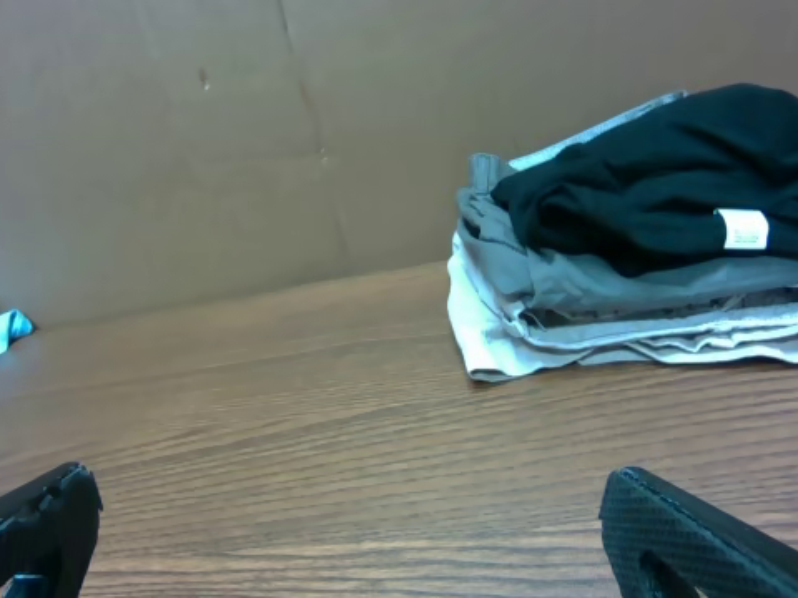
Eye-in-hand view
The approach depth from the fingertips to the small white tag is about 27.6 centimeters.
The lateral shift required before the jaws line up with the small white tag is 26.2 centimeters right.
